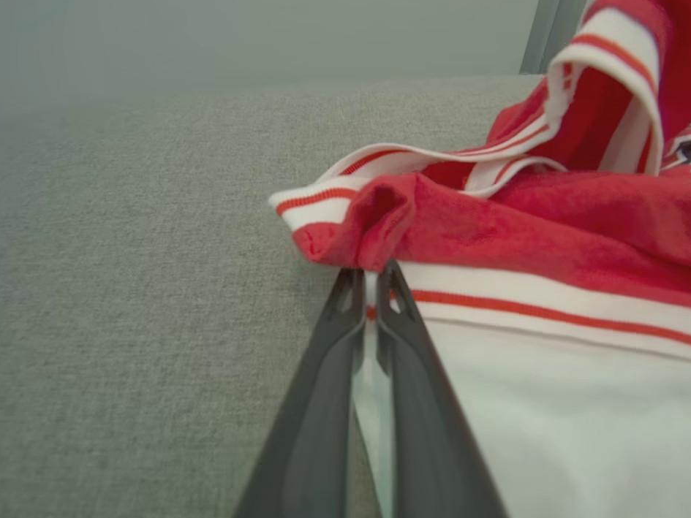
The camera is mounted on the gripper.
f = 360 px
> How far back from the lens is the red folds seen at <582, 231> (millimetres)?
117 mm
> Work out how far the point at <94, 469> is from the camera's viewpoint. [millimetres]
104 mm
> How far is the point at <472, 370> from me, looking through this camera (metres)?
0.107 m
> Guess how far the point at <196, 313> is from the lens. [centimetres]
13.3 cm
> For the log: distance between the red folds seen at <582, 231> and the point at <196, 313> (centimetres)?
13.9 cm
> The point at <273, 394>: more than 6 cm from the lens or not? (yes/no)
Yes
